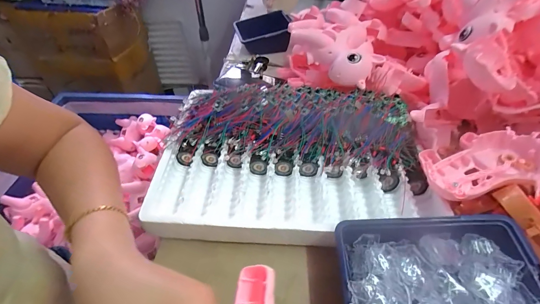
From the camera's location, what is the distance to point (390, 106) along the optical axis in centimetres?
40.5

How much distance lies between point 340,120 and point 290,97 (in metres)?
0.08

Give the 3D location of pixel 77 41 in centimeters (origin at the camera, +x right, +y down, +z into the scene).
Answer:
(-71.8, -41.3, 108.1)

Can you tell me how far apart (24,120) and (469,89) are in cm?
52.0

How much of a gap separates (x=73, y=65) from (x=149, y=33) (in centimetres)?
38.8

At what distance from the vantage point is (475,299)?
23.1 centimetres

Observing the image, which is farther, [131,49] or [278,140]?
[131,49]

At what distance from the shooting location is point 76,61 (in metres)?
1.18

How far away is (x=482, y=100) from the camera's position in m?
0.38

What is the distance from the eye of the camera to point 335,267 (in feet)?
1.02

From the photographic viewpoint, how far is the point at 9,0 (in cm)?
105.4

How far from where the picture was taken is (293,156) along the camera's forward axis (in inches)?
15.21

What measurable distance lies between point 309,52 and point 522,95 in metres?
0.29

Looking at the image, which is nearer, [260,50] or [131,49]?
[260,50]

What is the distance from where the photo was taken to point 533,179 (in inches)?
10.81

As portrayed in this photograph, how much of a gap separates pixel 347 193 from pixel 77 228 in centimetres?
27.2

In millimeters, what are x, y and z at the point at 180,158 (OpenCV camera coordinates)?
(-122, 9, 398)

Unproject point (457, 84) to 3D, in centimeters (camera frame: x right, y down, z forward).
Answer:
(25.7, -9.3, 39.4)

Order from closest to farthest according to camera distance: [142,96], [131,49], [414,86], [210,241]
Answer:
1. [210,241]
2. [414,86]
3. [142,96]
4. [131,49]

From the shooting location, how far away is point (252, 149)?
1.283 ft

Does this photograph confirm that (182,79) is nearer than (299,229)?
No

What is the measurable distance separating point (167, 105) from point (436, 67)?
2.828 ft

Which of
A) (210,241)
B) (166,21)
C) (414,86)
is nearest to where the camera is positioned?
(210,241)
